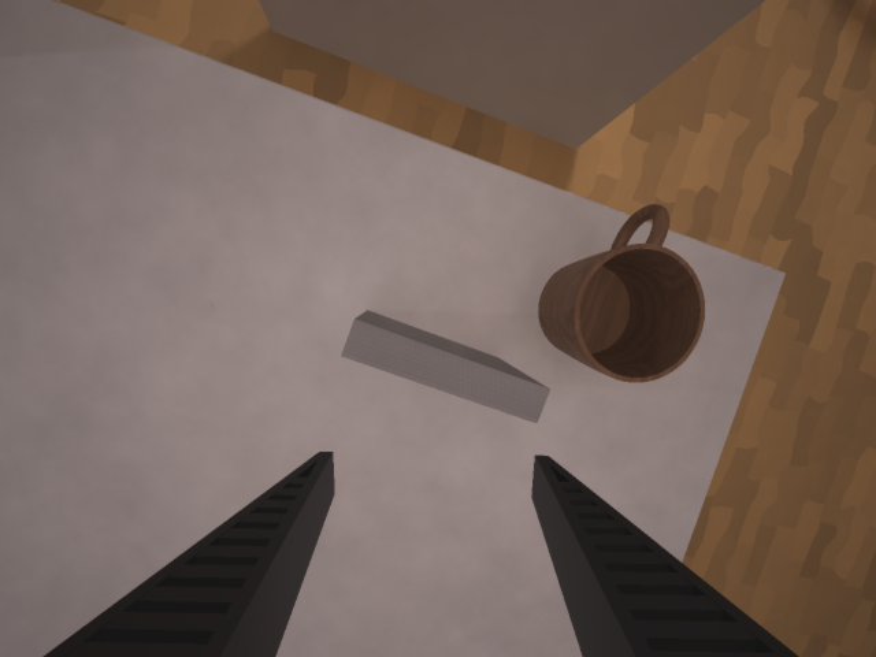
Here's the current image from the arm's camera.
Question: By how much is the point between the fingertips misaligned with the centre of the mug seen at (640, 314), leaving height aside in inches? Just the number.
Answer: 5.9

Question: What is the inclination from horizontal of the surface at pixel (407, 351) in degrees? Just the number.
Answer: 0

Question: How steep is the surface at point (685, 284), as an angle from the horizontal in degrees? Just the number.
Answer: 88

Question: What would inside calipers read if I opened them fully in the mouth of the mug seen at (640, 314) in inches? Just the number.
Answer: 3.2

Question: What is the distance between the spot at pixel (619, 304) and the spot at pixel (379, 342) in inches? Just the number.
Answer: 8.5

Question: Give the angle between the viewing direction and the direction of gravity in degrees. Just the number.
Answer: 8

